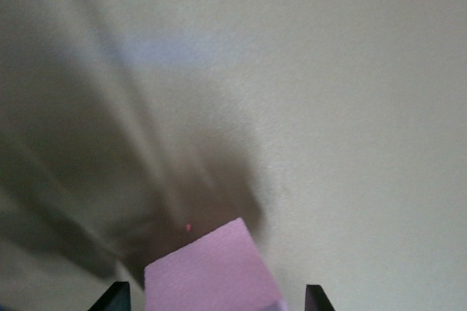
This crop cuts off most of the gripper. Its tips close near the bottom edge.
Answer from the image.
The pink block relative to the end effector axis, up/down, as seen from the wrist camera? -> 0.024 m up
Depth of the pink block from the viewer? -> 0.127 m
